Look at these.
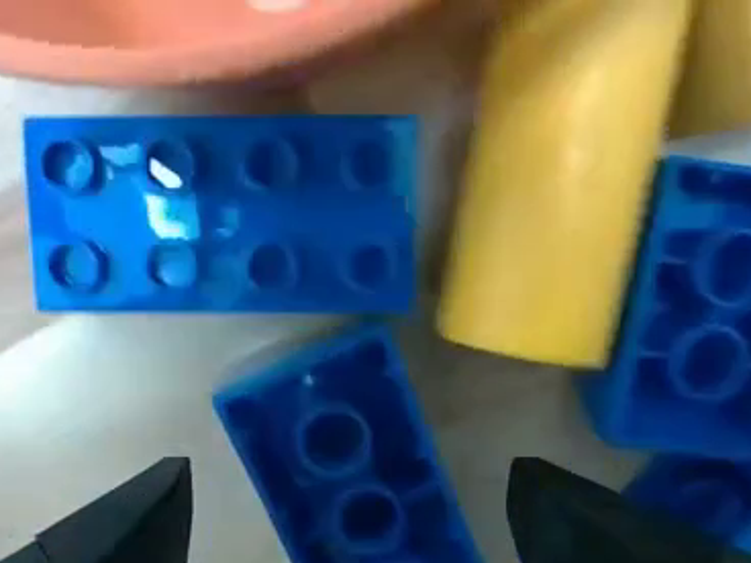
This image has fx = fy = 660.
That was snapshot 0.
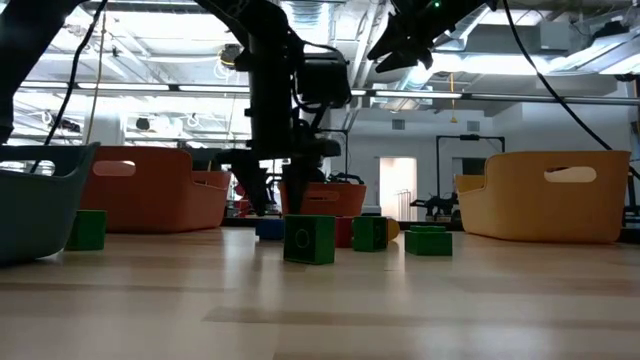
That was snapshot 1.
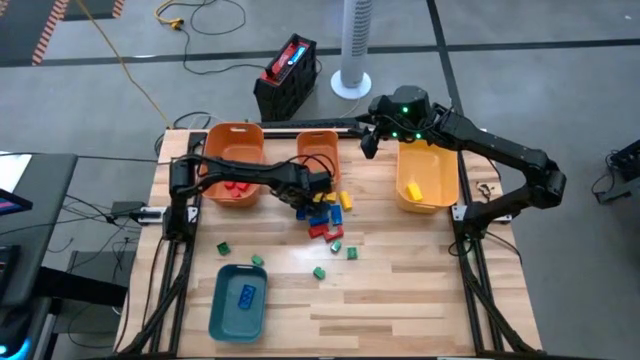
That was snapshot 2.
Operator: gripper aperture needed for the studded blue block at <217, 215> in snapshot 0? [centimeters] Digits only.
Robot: 3.0
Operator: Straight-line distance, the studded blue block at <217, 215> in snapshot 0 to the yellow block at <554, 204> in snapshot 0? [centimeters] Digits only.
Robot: 5.1
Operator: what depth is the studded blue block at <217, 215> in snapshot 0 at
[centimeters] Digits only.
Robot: 10.4
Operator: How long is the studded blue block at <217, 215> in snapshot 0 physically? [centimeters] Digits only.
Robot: 6.1
